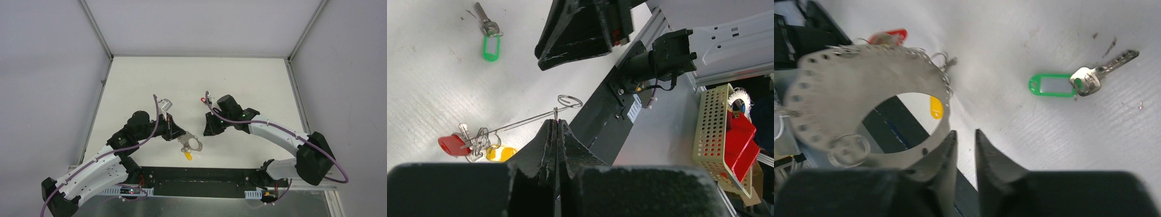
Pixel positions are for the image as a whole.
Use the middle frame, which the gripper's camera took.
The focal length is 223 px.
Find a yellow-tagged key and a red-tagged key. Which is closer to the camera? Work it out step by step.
Yellow-tagged key: pixel (501, 152), depth ≈ 30.3 cm
Red-tagged key: pixel (452, 145), depth ≈ 26.4 cm
Compare the depths: 26.4 < 30.3
Answer: red-tagged key
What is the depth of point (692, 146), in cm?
65.8
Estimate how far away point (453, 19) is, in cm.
29.9
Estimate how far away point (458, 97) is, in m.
0.28
